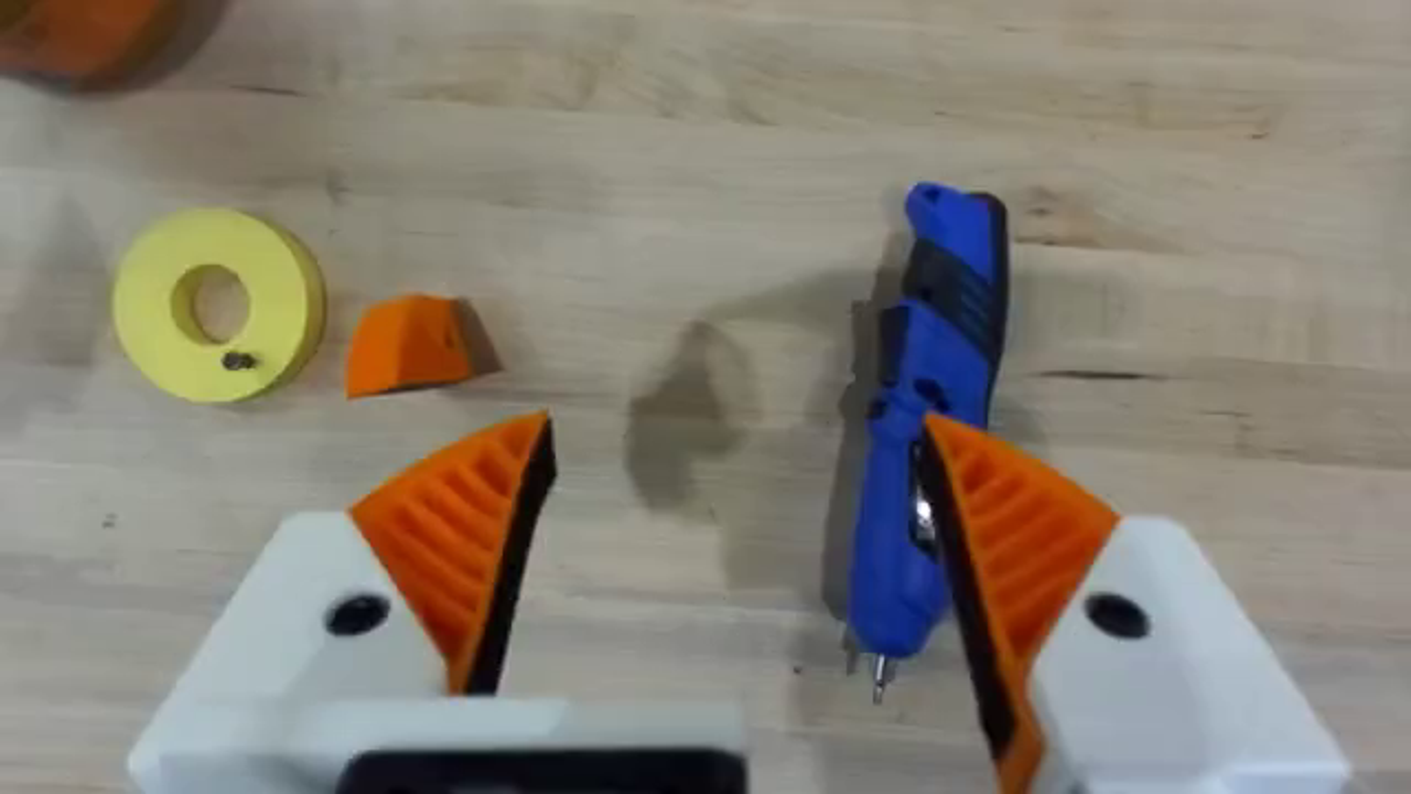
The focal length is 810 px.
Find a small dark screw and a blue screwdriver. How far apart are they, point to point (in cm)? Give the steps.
Small dark screw: at (237, 362), depth ≈ 36.3 cm
Blue screwdriver: at (942, 329), depth ≈ 34.3 cm
Difference in the image plane ≈ 31.2 cm
Depth difference = 36.3 - 34.3 = 2.0 cm
Distance = √(difference in the image plane² + depth difference²) = √(31.2² + 2.0²) = 31.3 cm
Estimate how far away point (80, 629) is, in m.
0.39
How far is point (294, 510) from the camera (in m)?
0.39
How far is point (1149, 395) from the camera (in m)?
0.38
